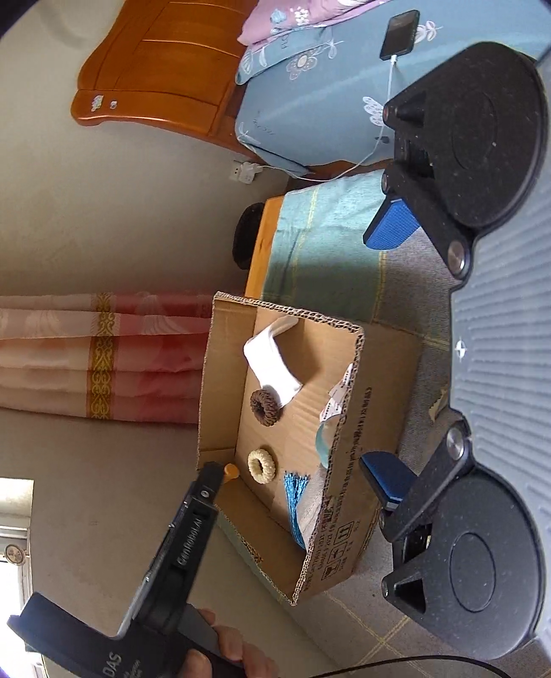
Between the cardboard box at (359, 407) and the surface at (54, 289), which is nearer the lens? The cardboard box at (359, 407).
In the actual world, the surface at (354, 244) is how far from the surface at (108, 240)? Around 1019 millimeters.
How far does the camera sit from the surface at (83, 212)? Around 874 millimeters.
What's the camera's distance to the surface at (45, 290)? Around 872 millimeters.
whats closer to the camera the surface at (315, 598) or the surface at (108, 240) The surface at (315, 598).
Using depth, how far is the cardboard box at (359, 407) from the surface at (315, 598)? Around 293 millimeters.
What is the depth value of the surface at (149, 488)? Around 569 millimeters.
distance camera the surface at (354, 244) Around 298 millimeters.
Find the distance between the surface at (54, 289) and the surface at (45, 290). Around 35 millimeters.
